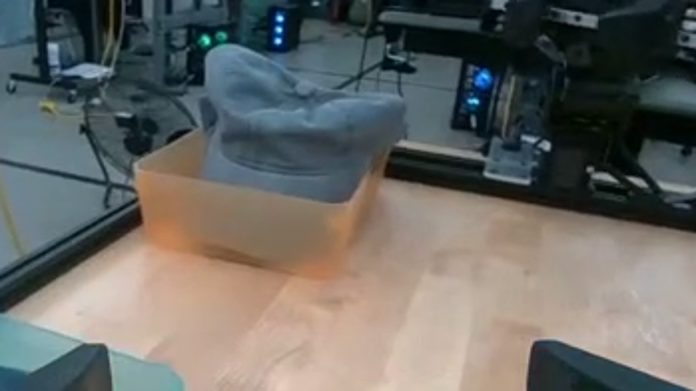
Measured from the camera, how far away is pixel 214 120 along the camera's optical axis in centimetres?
59.5

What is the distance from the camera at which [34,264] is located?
0.448m

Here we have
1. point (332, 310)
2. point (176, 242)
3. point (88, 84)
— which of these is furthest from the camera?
point (88, 84)

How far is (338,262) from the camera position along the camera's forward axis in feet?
1.707

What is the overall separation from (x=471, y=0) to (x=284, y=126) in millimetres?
758

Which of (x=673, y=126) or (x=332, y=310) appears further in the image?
(x=673, y=126)

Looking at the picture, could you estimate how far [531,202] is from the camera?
29.45 inches

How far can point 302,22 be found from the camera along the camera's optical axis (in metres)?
6.203

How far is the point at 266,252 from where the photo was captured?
515 mm

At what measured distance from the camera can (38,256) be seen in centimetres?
46.2

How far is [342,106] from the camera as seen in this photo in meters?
0.562

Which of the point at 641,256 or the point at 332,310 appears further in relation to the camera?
the point at 641,256

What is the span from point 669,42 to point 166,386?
458 millimetres

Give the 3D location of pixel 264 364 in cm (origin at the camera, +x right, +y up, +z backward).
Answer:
(-5.3, -10.6, -39.7)

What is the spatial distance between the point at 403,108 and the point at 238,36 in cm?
552.8

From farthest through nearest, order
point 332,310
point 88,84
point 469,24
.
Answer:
point 88,84
point 469,24
point 332,310

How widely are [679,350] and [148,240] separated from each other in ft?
1.352

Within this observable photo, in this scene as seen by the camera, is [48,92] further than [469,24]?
Yes

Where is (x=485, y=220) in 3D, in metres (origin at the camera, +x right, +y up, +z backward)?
(0.136, -0.027, -0.679)

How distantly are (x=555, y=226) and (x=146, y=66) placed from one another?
15.988ft

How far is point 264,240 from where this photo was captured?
0.510 m

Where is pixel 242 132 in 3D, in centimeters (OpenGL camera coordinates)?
(-9.1, 5.3, -54.8)

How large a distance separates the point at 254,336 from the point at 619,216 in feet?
1.536
